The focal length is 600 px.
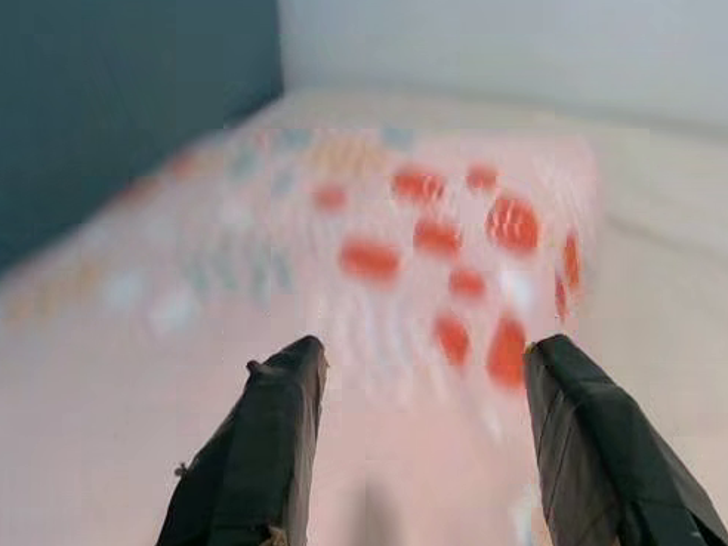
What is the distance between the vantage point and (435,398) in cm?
24.3

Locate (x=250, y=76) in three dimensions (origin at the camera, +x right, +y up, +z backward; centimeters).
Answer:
(-15.3, 26.6, -81.6)

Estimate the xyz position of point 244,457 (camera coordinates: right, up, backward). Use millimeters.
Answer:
(-15, -23, -73)

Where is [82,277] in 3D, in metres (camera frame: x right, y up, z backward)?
(-0.141, -0.002, -0.299)

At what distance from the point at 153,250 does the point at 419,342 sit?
0.484 feet

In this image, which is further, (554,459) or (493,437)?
(493,437)

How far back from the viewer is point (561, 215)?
0.373m

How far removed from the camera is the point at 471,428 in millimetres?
244

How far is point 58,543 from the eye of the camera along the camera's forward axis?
185 mm

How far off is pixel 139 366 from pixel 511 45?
28.85 inches

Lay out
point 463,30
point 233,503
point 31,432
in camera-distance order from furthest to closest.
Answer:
1. point 463,30
2. point 31,432
3. point 233,503

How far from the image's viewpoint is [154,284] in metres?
0.284

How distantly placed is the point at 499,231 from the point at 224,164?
0.588 feet

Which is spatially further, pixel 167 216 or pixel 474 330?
pixel 167 216

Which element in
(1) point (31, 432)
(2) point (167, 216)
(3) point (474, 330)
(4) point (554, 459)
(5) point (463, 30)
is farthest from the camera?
(5) point (463, 30)

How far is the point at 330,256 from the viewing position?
29.7 cm

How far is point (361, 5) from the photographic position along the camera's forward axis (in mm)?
841

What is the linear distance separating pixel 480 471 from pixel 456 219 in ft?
0.479

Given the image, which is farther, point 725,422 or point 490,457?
point 725,422

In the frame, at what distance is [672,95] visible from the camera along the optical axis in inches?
32.54

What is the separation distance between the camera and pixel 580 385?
0.281 ft

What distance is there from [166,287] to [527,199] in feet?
0.705
